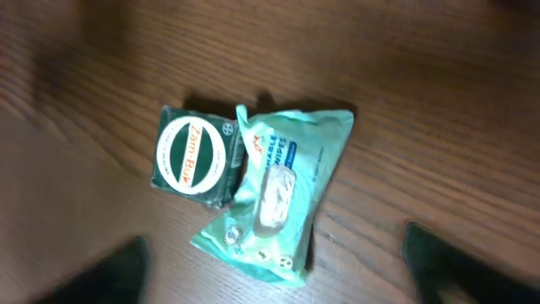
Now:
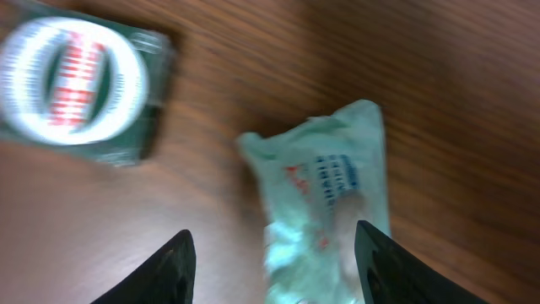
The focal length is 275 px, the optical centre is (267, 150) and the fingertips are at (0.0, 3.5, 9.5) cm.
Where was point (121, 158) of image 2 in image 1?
[214, 202]
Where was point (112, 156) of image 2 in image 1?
[209, 201]
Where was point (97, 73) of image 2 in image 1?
[197, 149]
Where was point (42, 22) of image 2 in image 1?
[174, 121]
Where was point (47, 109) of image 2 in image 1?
[181, 172]
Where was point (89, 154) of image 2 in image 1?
[198, 199]
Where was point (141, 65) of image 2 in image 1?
[221, 143]
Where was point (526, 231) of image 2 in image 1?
out of view
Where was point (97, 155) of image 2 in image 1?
[202, 200]
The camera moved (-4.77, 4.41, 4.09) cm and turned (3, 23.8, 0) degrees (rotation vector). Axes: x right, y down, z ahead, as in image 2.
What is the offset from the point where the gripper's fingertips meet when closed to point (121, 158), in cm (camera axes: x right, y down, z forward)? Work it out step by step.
Same point in image 1: (214, 202)
Lens distortion: small
Corrected for the turn = (214, 202) rotated by (-3, -23.8, 0) degrees = (75, 229)
Disparity in y = 229 - 158 = 71 px
Pixels from centre = 229 - 150 = 79 px
Depth = (focal length · move down - pixels from centre · move ahead) / disparity = (275 · 4.41 - 79 · 4.09) / 71 = (1212.75 - 323.11) / 71 = 889.64 / 71 = 12.5 cm
Right of the camera = (x - centre x) · depth / focal length = (121 - 267) · 12.5 / 275 = -6.6 cm
Down from the camera = (y - centre y) · depth / focal length = (158 - 150) · 12.5 / 275 = 0.4 cm
Offset = (right, down, depth) - fingertips = (-6.6, 0.4, 12.5) - (0.0, 3.5, 9.5) = (-6.6, -3.1, 3.0) cm
Between the fingers? no
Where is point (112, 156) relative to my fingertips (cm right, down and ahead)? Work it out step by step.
Same point in image 1: (209, 201)
Lens distortion: small
Corrected for the turn = (209, 201) rotated by (-3, -23.8, 0) degrees = (67, 228)
Disparity in y = 228 - 156 = 72 px
Pixels from centre = 228 - 150 = 78 px
Depth = (focal length · move down - pixels from centre · move ahead) / disparity = (275 · 4.41 - 78 · 4.09) / 72 = (1212.75 - 319.02) / 72 = 893.73 / 72 = 12.4 cm
Right of the camera = (x - centre x) · depth / focal length = (112 - 267) · 12.4 / 275 = -7.0 cm
Down from the camera = (y - centre y) · depth / focal length = (156 - 150) · 12.4 / 275 = 0.3 cm
Offset = (right, down, depth) - fingertips = (-7.0, 0.3, 12.4) - (0.0, 3.5, 9.5) = (-7.0, -3.2, 2.9) cm
Between the fingers? no
